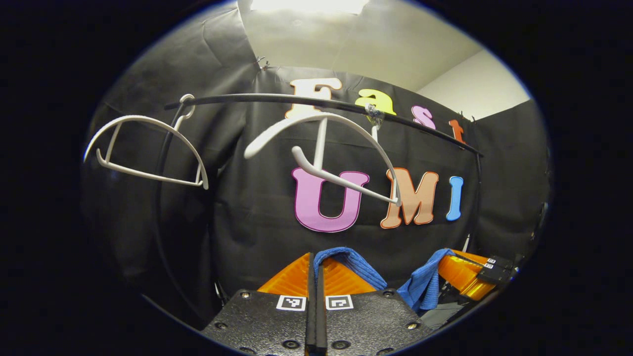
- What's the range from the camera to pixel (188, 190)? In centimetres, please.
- It's about 37 cm away.
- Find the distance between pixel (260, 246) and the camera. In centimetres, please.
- 55 cm or so.
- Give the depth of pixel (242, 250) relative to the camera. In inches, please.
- 21 in or so.
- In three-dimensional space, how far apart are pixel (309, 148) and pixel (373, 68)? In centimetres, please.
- I'd say 215 cm.
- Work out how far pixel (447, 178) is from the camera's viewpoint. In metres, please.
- Close to 0.63 m.
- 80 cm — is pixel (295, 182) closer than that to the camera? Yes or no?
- Yes.
